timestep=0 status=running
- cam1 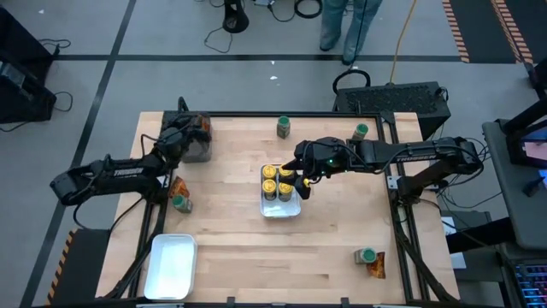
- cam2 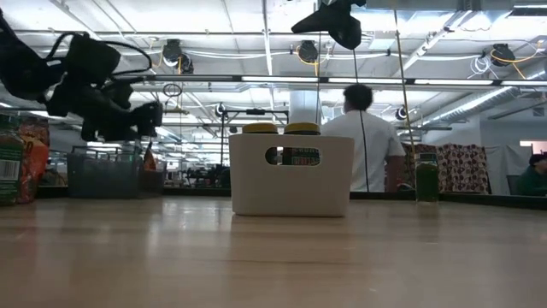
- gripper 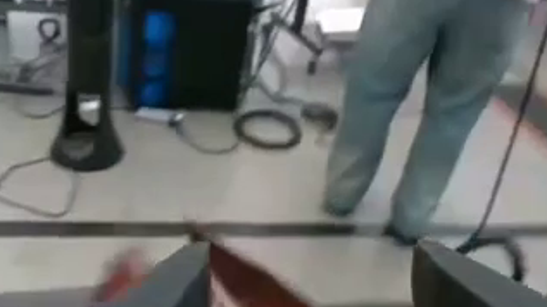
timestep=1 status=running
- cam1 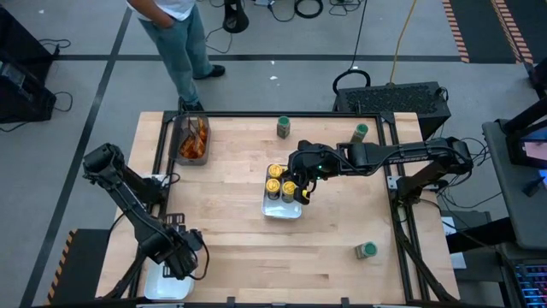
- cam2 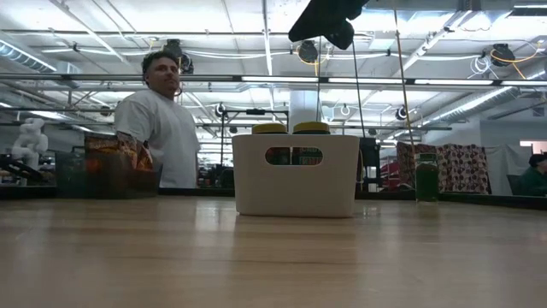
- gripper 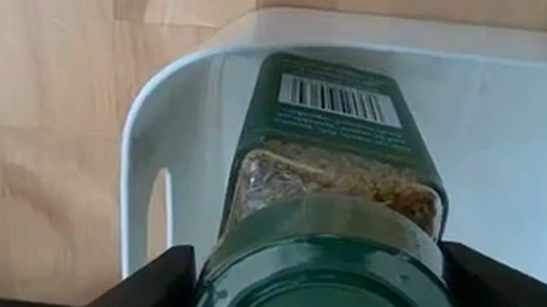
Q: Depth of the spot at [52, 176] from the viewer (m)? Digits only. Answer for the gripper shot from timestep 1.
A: 0.22
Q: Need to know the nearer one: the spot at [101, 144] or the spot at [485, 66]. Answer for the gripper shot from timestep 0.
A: spot at [485, 66]
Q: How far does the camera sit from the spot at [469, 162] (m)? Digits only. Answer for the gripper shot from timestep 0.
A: 2.36
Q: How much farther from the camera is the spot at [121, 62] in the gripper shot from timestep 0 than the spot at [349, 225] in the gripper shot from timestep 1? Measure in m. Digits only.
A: 2.11
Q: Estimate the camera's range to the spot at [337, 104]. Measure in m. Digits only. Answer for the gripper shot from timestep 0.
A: 2.53
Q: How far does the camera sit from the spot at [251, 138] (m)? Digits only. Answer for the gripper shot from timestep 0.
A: 2.14
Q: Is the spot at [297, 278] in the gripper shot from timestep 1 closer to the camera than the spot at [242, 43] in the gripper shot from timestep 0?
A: yes
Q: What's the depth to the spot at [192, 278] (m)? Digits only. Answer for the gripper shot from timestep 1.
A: 0.10
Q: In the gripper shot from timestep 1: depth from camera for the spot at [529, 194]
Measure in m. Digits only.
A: 0.21
